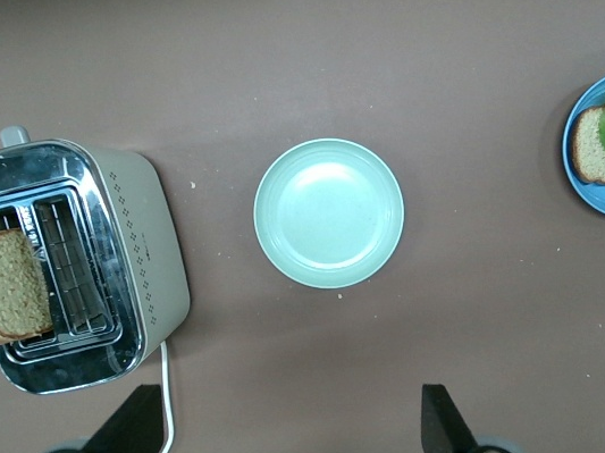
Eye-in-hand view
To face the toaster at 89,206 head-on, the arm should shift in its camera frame up.
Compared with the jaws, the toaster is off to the left.
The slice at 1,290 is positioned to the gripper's left.
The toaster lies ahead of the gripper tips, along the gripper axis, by 10 inches.
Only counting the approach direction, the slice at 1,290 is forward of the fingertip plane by 9 inches.
